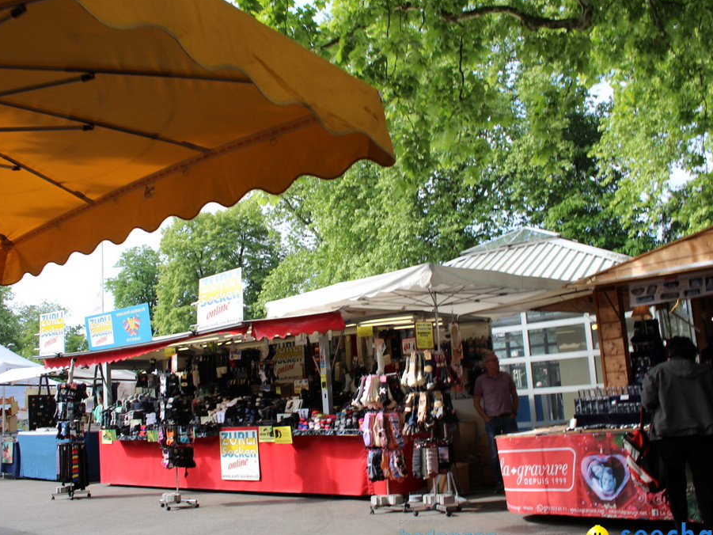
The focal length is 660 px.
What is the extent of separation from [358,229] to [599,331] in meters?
14.5

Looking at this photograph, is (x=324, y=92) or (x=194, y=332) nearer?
(x=324, y=92)

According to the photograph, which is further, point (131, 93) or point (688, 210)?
point (688, 210)

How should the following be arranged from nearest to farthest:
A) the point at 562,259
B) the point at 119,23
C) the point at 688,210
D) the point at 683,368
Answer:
the point at 119,23 < the point at 683,368 < the point at 562,259 < the point at 688,210

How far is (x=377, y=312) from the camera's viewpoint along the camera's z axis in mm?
9863

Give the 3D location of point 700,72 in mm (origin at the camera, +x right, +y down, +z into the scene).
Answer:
(4843, -2745, 9425)

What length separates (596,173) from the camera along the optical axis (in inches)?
951

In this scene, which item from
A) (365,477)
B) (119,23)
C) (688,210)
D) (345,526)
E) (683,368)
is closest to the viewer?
(119,23)

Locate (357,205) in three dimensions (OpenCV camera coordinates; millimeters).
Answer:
(26, -2332, 24839)

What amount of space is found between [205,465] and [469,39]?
7.91 meters

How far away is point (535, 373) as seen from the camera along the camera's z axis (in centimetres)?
1534

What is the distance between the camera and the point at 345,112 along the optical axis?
2385 millimetres

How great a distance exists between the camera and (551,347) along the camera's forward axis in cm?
1523

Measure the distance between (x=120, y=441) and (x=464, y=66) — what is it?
9.42 metres

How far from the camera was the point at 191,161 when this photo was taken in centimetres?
331

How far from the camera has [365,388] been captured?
8.58 metres

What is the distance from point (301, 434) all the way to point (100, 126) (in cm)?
731

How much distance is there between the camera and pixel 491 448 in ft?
32.0

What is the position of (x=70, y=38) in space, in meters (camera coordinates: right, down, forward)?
(-1.07, -0.86, 2.45)

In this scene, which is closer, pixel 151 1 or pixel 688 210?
pixel 151 1

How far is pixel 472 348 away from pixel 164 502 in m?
5.53

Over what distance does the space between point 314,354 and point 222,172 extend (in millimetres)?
7972

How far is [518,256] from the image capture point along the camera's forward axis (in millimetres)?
14785
